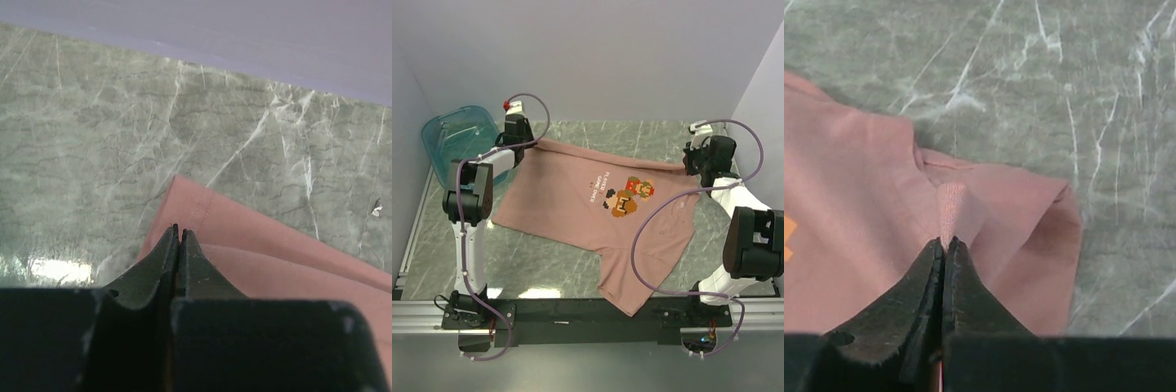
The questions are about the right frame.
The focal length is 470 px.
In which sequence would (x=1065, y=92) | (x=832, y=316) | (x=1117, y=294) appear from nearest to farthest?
(x=832, y=316), (x=1117, y=294), (x=1065, y=92)

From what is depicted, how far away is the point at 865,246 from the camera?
26.0 cm

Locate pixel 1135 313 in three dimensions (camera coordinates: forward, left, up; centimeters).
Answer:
(27.7, -9.0, -6.8)

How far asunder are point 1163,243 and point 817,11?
255 millimetres

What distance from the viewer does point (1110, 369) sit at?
33 mm

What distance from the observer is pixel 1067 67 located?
0.301 meters

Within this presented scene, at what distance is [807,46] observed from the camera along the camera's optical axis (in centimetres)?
28.4

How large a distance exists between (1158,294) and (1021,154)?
0.378 feet

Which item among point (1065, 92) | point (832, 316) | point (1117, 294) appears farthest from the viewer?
point (1065, 92)

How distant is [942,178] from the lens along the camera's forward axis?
275 millimetres

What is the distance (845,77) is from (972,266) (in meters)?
0.202

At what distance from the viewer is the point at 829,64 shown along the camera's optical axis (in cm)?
28.4

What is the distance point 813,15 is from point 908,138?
101 mm

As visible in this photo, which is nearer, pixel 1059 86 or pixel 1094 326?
pixel 1094 326

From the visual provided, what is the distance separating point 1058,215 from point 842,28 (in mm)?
175

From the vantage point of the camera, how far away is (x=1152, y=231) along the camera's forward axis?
287 millimetres

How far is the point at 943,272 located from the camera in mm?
115

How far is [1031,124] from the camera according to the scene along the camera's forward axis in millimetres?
291

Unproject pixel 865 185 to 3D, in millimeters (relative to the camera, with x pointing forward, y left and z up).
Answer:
(270, 66, 6)

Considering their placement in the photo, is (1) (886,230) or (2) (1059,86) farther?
(2) (1059,86)

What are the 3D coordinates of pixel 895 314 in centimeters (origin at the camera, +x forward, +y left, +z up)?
(8.8, 1.6, -2.2)

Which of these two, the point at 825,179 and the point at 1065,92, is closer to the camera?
the point at 825,179

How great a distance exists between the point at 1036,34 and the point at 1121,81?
2.44 inches
